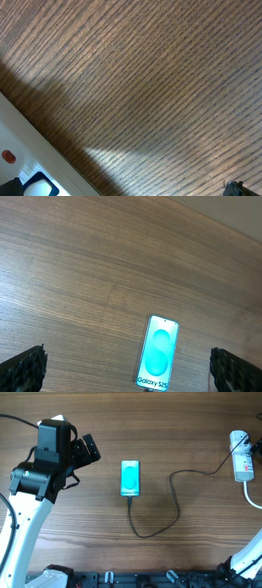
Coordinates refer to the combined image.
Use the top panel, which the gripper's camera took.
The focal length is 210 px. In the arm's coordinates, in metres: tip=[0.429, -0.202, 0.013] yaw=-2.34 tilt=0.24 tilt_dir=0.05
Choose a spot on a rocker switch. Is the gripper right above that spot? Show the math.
Rocker switch: pixel (40, 193)
Going straight down, the gripper lands at: (131, 165)
Error right in the image ≈ -0.044 m
Error up in the image ≈ -0.009 m
Image right, in the arm's axes = (cos(yaw), sin(yaw)) = (cos(-2.34), sin(-2.34)) = (-0.696, -0.718)
Image up, in the arm's axes = (-sin(yaw), cos(yaw)) = (0.718, -0.696)
Move = error right × image right + error up × image up = -0.044 × (-0.696, -0.718) + (-0.009) × (0.718, -0.696) = (0.024, 0.038) m
Goal = tip + move = (0.429, -0.202) + (0.024, 0.038) = (0.453, -0.164) m
Distance to move = √(0.024² + 0.038²) = 0.045 m
Lined up (within 0.02 m)? 0.045 ≥ 0.02, so no
